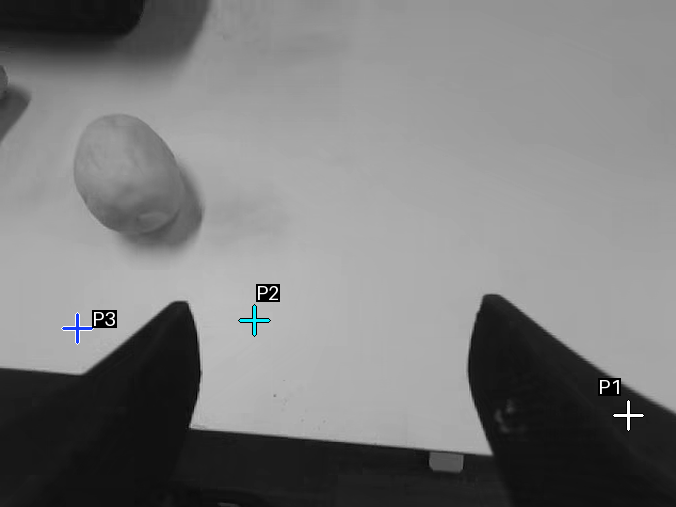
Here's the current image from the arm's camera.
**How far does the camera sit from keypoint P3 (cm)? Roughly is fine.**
34

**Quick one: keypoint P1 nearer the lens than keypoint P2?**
Yep.

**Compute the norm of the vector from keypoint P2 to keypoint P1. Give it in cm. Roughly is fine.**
28

